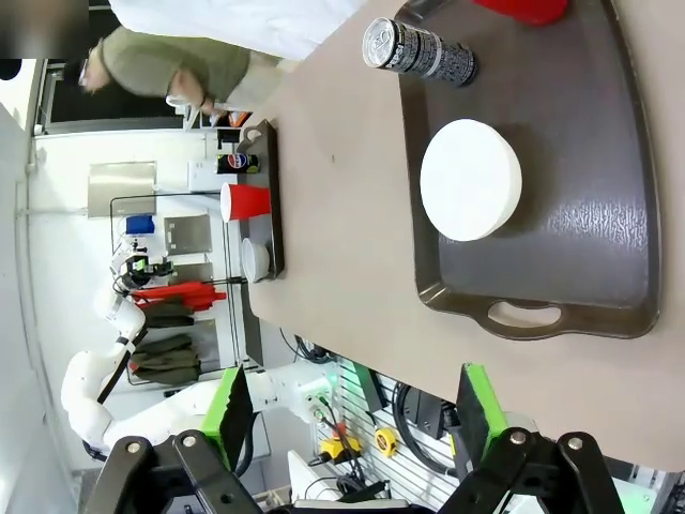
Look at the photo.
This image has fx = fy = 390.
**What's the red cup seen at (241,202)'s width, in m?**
0.081 m

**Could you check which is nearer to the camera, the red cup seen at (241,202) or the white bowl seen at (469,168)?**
The white bowl

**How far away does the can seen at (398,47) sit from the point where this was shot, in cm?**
31.0 cm

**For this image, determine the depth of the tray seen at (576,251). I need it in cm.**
30.1 cm

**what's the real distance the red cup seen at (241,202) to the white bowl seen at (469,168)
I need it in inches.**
25.7 in

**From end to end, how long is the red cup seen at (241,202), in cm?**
12.1 cm

